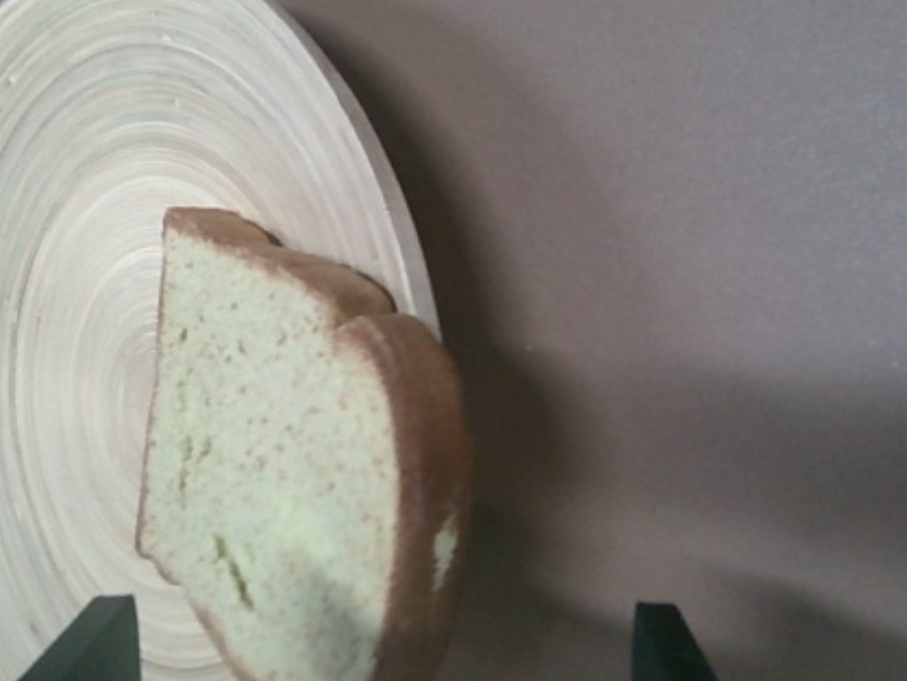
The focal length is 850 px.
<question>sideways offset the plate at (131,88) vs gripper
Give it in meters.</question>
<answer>For the plate at (131,88): 0.10 meters left.</answer>
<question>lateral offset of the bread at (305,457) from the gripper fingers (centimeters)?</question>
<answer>Roughly 2 centimeters left for the bread at (305,457).</answer>
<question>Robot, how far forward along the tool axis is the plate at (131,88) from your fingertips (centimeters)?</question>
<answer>14 centimeters forward.</answer>
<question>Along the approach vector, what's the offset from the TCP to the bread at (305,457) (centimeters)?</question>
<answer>Roughly 4 centimeters ahead of the tips.</answer>
